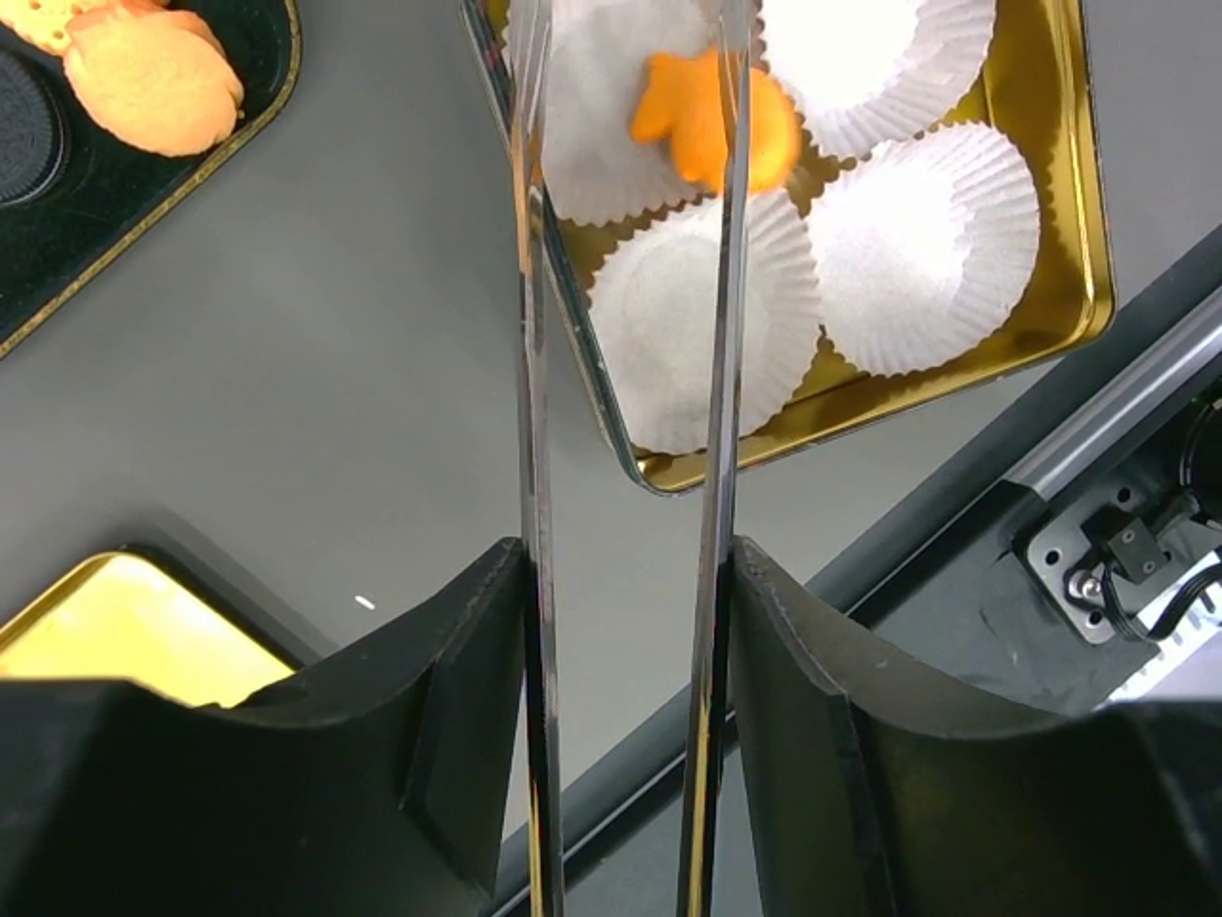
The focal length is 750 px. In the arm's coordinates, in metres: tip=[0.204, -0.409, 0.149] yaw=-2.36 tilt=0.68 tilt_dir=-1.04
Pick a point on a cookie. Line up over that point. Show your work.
Cookie: pixel (671, 115)
Spot straight below the gripper: (560, 439)
Offset right in the picture ≈ 0.034 m
Offset up in the picture ≈ 0.105 m
Picture right, in the arm's axes = (cos(yaw), sin(yaw)) = (cos(-2.36), sin(-2.36)) = (-0.710, -0.704)
Picture up, in the arm's axes = (-sin(yaw), cos(yaw)) = (0.704, -0.710)
Move = offset right · picture right + offset up · picture up = 0.034 · (-0.710, -0.704) + 0.105 · (0.704, -0.710) = (0.050, -0.098) m
Goal = tip + move = (0.204, -0.409) + (0.050, -0.098) = (0.254, -0.507) m
Distance to move = √(0.050² + (-0.098)²) = 0.110 m
Already lined up (within 0.02 m)? 0.110 ≥ 0.02, so no
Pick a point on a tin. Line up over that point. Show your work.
Tin: pixel (1074, 211)
Spot straight below the gripper: (560, 439)
Offset right in the picture ≈ 0.167 m
Offset up in the picture ≈ 0.078 m
Picture right, in the arm's axes = (cos(yaw), sin(yaw)) = (cos(-2.36), sin(-2.36)) = (-0.710, -0.704)
Picture up, in the arm's axes = (-sin(yaw), cos(yaw)) = (0.704, -0.710)
Move = offset right · picture right + offset up · picture up = 0.167 · (-0.710, -0.704) + 0.078 · (0.704, -0.710) = (-0.064, -0.173) m
Goal = tip + move = (0.204, -0.409) + (-0.064, -0.173) = (0.140, -0.582) m
Distance to move = √((-0.064)² + (-0.173)²) = 0.184 m
Already lined up (within 0.02 m)? 0.184 ≥ 0.02, so no
